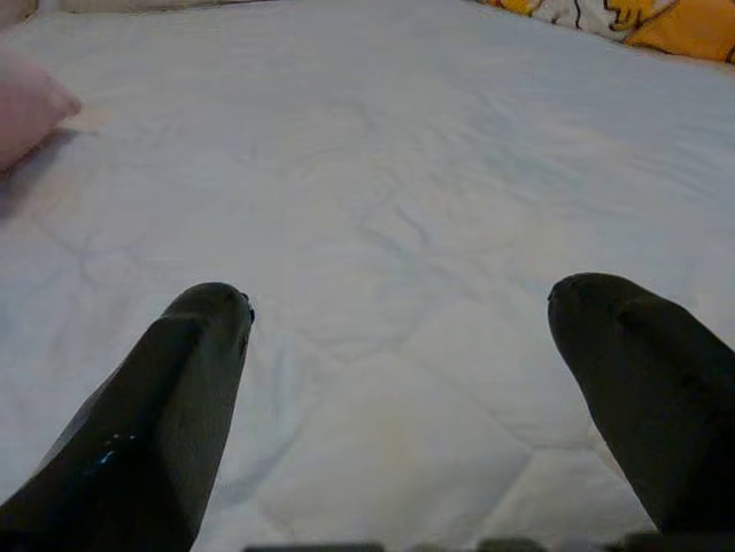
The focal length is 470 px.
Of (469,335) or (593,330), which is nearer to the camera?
(593,330)

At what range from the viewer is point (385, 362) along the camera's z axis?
273 mm

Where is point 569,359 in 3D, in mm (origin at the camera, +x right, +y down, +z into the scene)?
(43, 18, 99)

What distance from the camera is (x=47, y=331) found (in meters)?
0.300

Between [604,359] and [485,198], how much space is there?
1.097 feet

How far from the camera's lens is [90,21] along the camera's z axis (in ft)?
3.090

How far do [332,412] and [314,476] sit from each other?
0.034 meters

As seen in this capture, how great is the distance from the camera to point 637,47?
2.384 ft

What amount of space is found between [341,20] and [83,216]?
0.690m

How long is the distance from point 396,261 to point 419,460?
0.146 m

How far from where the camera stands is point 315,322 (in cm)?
29.8

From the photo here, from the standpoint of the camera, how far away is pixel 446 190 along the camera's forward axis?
1.359ft

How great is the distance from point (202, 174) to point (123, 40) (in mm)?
571

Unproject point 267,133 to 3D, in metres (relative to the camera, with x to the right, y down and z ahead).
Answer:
(-0.110, -0.155, 0.517)

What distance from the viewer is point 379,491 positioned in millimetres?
230

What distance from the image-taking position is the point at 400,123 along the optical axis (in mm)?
526

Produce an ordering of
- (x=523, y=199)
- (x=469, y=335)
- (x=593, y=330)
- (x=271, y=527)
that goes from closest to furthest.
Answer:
(x=593, y=330)
(x=271, y=527)
(x=469, y=335)
(x=523, y=199)

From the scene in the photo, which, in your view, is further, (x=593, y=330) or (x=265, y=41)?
(x=265, y=41)

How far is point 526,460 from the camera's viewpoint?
240 mm

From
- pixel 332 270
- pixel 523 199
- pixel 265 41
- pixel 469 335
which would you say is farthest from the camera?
pixel 265 41

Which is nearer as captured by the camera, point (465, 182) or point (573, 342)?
point (573, 342)

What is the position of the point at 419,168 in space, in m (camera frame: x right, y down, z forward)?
(0.051, -0.100, 0.445)

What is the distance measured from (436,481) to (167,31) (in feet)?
3.065
